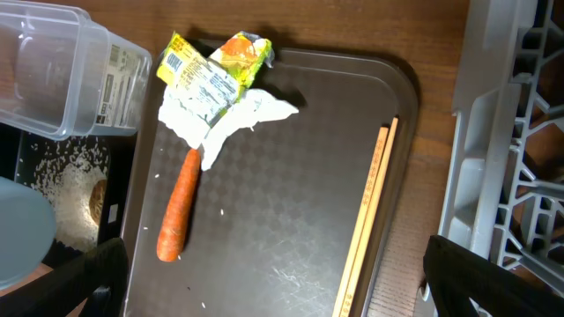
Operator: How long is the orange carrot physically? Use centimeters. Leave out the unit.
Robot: 12.8
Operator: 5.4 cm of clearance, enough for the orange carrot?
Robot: yes
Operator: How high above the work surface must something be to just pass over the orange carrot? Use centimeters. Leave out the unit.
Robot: 2.7
